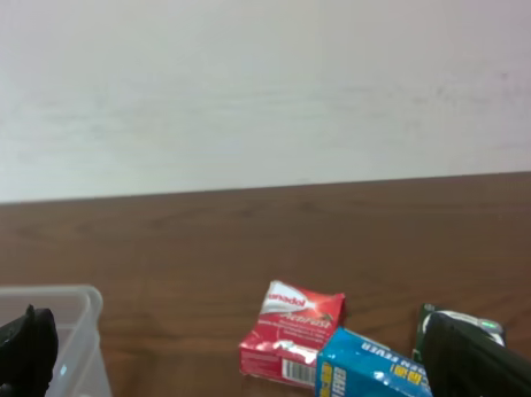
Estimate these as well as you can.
Tell me the sideways offset of the blue box near (370, 373) relative to the end effector.
a) left 6.3 centimeters b) right 6.3 centimeters
-> b
what's the forward distance to the red packet near (292, 329) from the fingertips along the tool axis
a) 25.8 centimeters b) 15.4 centimeters c) 9.2 centimeters
-> b
Sideways adjustment for the red packet near (292, 329)?
a) left 4.2 centimeters b) right 4.2 centimeters
-> b
